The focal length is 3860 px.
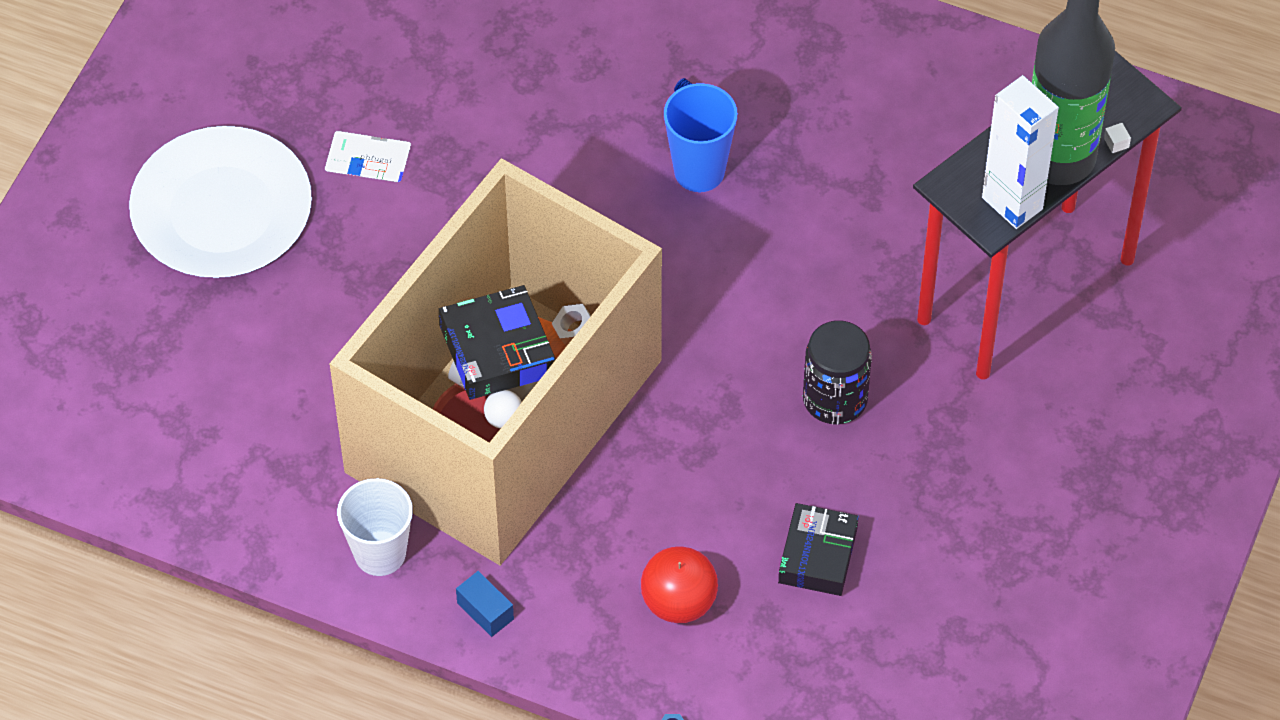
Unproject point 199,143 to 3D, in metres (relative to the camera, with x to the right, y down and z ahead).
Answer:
(-0.486, -0.239, 4.259)

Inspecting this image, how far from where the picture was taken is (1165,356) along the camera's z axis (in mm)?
4131

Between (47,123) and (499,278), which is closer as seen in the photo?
(499,278)

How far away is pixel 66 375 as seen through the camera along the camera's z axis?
4.122 meters

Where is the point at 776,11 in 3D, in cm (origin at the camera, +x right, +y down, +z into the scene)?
(15.4, -39.4, 437.0)

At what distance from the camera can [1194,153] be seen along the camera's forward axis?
4.267 metres

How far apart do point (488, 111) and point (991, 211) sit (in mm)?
671

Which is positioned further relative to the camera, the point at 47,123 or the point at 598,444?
the point at 47,123

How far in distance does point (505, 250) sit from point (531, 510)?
0.964 feet

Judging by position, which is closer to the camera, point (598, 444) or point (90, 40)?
point (598, 444)

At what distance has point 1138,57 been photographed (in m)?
5.084

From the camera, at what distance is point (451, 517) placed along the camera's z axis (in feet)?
13.061

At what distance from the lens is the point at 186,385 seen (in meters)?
4.115

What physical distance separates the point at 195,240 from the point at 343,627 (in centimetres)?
50.5

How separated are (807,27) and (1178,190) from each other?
1.508 ft

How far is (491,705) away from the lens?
459.3 cm

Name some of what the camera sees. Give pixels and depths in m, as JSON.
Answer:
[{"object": "box", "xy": [818, 549], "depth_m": 3.975}, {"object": "block", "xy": [484, 604], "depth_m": 3.940}]

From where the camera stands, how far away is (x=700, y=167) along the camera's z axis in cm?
419.0
